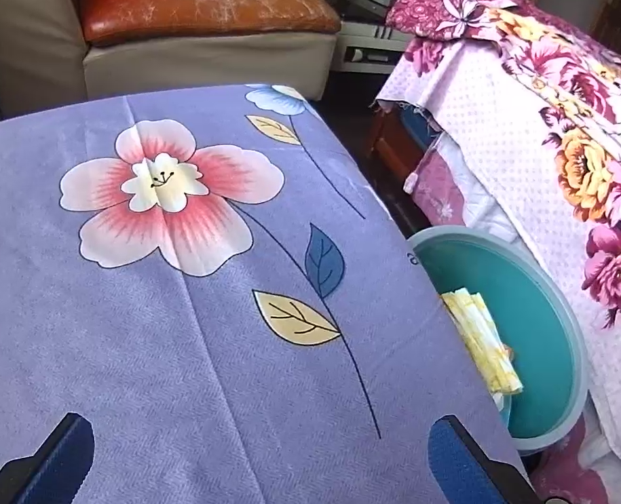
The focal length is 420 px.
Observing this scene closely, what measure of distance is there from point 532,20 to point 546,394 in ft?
1.727

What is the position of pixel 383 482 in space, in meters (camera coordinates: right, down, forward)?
(0.041, 0.117, 0.190)

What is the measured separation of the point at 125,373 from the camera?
19.8cm

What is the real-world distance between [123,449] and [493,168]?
600 millimetres

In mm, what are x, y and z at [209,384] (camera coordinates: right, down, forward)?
(-53, 69, 206)

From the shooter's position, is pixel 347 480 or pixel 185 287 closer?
pixel 347 480

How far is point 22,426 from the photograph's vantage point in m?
0.163

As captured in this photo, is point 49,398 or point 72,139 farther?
point 72,139

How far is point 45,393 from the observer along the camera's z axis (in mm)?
179

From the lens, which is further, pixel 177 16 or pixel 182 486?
pixel 177 16

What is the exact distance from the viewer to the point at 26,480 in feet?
0.207

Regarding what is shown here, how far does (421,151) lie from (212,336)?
27.05 inches

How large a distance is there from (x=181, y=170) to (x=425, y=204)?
584 millimetres

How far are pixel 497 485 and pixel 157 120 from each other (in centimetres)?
36.3

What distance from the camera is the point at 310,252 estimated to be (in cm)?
28.2

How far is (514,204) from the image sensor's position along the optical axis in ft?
1.867

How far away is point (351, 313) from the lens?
0.255 metres

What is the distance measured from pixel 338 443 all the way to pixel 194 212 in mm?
178

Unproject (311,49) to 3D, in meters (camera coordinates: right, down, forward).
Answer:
(0.017, -0.540, 1.016)

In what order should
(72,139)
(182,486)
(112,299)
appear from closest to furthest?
(182,486)
(112,299)
(72,139)

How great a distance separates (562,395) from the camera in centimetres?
35.2

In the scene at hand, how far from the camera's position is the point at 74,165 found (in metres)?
0.291

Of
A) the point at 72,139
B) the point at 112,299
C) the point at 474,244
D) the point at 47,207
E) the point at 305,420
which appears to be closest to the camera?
the point at 305,420
